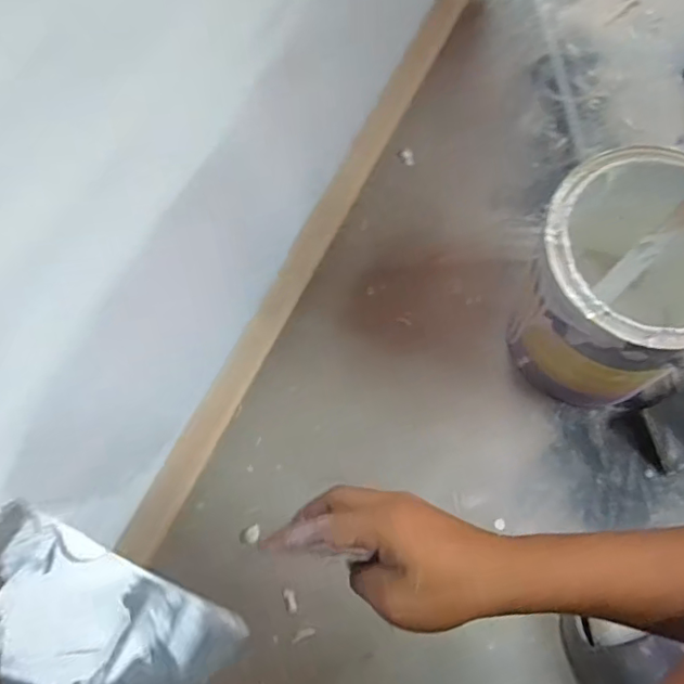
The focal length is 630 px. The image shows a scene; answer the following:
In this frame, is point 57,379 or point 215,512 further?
point 215,512

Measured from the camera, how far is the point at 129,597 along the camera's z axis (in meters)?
0.278

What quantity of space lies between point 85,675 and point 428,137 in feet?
2.026

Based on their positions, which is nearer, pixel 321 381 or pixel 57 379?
pixel 57 379

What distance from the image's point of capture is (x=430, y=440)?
0.626 meters

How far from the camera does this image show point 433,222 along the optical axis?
686 mm

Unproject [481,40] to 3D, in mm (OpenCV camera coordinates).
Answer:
(178, -374, 749)

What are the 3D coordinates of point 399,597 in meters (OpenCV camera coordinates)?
(0.036, 0.146, 0.362)

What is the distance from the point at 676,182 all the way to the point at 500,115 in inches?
11.30

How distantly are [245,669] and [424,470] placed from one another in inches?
9.29

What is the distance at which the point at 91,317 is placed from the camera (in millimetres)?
363

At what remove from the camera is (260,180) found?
45.1 centimetres

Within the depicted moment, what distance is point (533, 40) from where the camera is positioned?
74.9cm

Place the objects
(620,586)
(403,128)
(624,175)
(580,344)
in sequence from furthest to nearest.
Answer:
(403,128) > (624,175) > (580,344) > (620,586)

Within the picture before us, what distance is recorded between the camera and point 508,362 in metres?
0.628

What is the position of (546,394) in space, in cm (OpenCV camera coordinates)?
(20.9, 5.1, 60.6)

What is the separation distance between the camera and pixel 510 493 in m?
0.602

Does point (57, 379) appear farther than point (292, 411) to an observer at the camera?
No

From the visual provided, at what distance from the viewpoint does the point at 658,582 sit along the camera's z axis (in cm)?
33.6

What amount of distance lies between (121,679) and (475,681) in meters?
0.392

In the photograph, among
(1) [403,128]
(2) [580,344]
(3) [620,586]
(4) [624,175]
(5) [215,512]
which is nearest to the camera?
(3) [620,586]

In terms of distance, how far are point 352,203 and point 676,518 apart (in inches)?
18.05

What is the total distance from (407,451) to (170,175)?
0.364 metres
